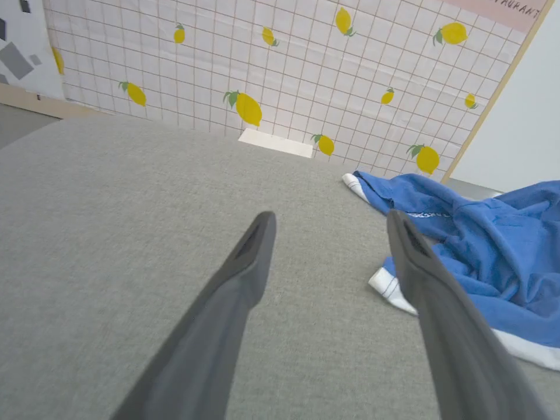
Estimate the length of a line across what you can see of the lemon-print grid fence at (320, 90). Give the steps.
True size ≈ 128.5 cm
Edges: (65, 90), (494, 90)
Size in pixels = 494 - 65 = 429 px
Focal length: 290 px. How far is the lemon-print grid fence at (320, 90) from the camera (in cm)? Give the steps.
Depth = focal length × true size / size in pixels = 290 × 128.5 / 429 = 86.9 cm
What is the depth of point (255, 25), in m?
0.741
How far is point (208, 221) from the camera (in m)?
0.263
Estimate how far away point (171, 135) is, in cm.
38.2
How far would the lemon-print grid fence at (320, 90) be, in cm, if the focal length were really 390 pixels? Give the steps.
Depth = focal length × true size / size in pixels = 390 × 128.5 / 429 = 116.8 cm
